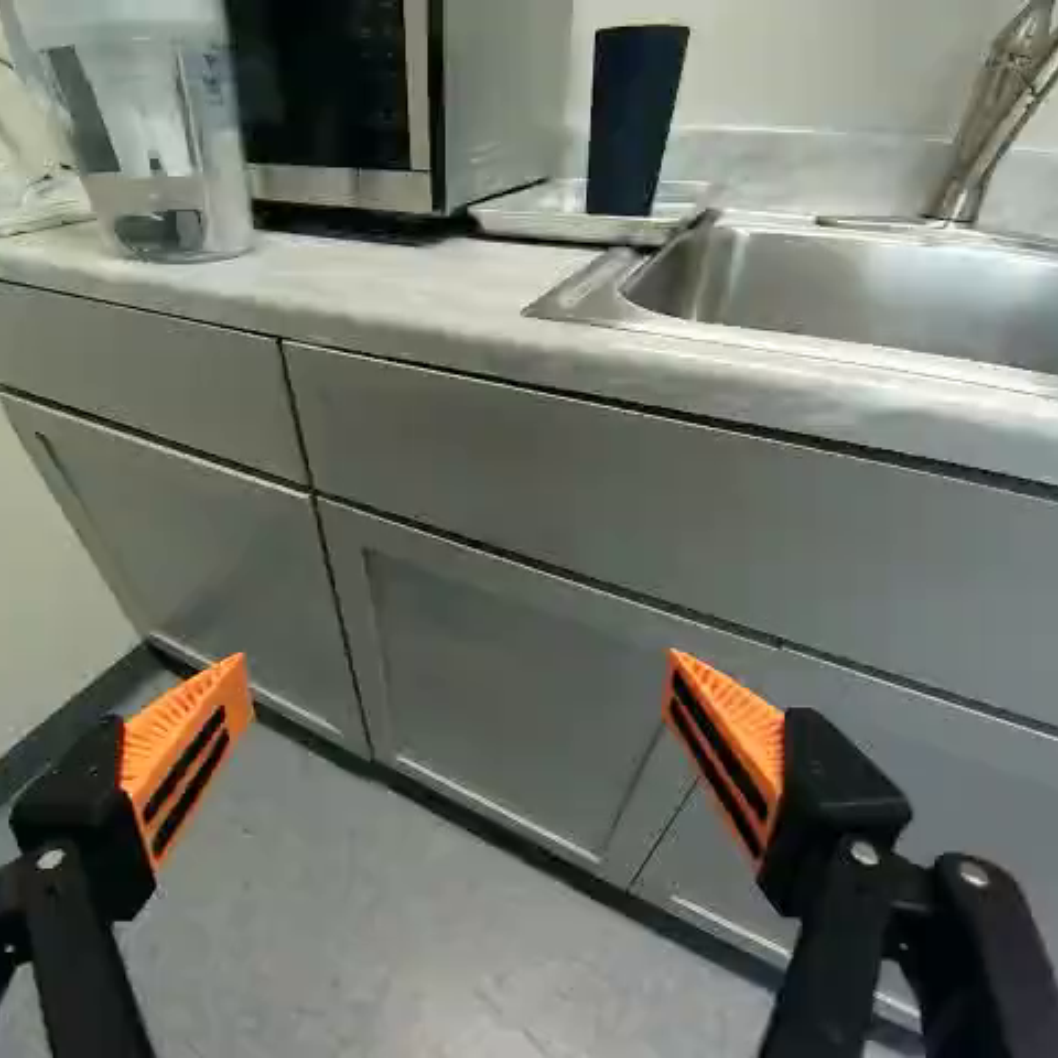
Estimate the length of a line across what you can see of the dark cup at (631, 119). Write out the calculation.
Real size ~ 7.8 cm
Opposite edges: (592, 117), (671, 122)
Apparent size = sqrt((671 - 592)**2 + (122 - 117)**2) = 79 px
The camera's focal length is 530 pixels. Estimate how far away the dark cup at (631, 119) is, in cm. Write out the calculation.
Distance = focal length * real size / apparent size = 530 * 7.8 / 79 = 52.3 cm
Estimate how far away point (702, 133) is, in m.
0.696
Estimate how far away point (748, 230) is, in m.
0.630
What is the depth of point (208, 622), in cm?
92.4
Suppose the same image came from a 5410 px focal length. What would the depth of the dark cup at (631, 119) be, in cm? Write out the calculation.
Distance = focal length * real size / apparent size = 5410 * 7.8 / 79 = 534.2 cm
